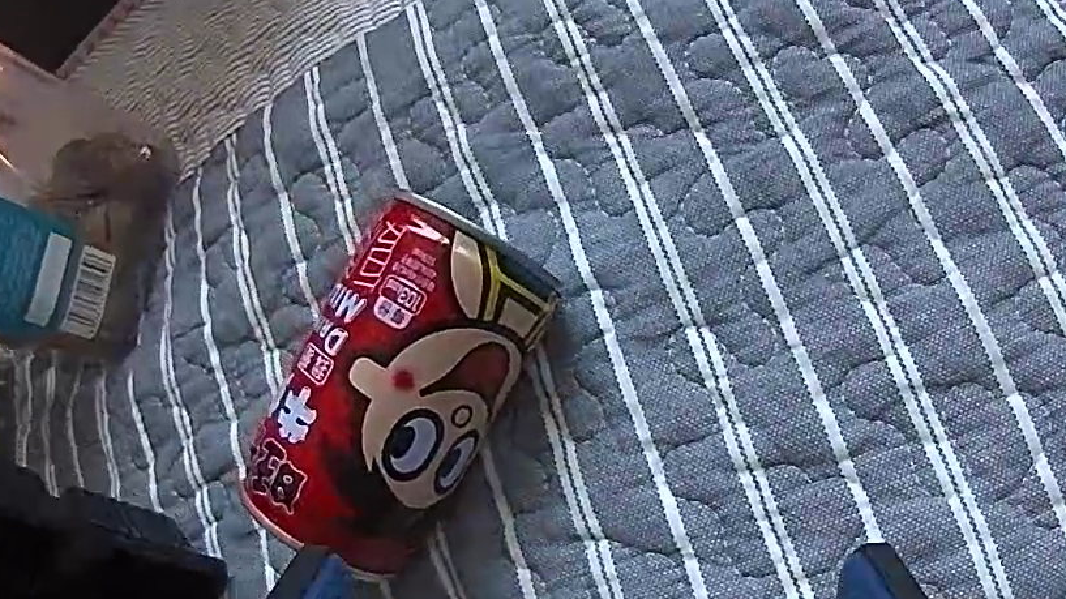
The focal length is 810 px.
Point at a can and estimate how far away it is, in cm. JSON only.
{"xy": [407, 364], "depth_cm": 17.6}
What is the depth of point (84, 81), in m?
0.327
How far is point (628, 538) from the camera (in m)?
0.194
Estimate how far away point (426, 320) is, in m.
0.177
